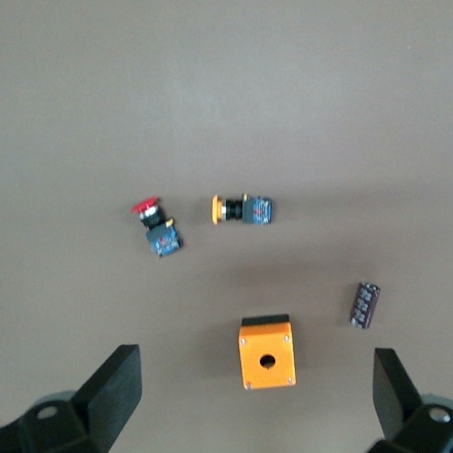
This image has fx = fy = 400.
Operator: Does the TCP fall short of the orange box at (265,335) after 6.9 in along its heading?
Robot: Yes.
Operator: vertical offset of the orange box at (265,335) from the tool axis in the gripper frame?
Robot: Down 5.8 in.
